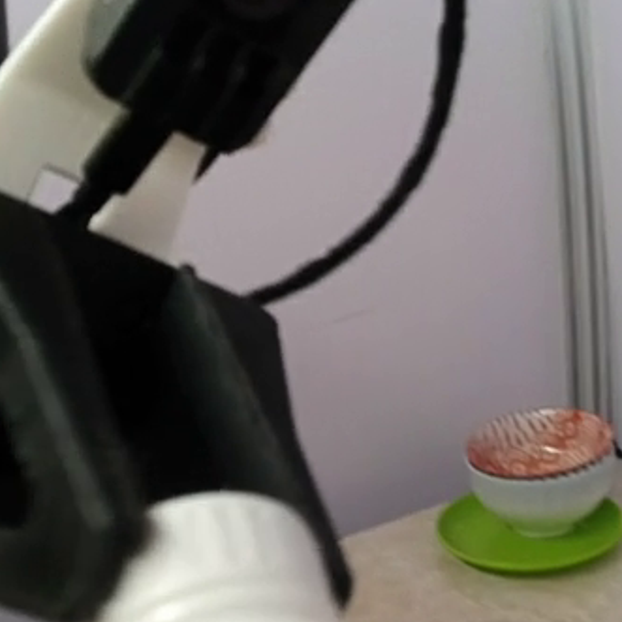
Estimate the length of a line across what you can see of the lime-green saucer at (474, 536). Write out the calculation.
Actual size: about 14.6 cm
Edge pixels: (438, 532), (620, 539)
Size in the image = sqrt((620 - 438)^2 + (539 - 532)^2) = 182 px
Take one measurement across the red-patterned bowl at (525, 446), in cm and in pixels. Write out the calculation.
Actual size: about 12.0 cm
Edge pixels: (466, 450), (614, 438)
Size in the image = sqrt((614 - 466)^2 + (450 - 438)^2) = 148 px
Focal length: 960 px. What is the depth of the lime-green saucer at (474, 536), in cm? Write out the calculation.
Depth = focal length * actual size / size in the image = 960 * 14.6 / 182 = 77.0 cm
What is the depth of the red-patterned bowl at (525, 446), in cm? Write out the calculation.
Depth = focal length * actual size / size in the image = 960 * 12.0 / 148 = 77.8 cm
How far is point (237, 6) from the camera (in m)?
0.154
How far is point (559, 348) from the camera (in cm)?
93.5
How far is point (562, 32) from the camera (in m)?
0.825
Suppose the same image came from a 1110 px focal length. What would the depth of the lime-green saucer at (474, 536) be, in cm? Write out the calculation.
Depth = focal length * actual size / size in the image = 1110 * 14.6 / 182 = 89.0 cm
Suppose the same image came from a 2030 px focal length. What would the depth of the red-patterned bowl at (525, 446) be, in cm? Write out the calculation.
Depth = focal length * actual size / size in the image = 2030 * 12.0 / 148 = 164.6 cm
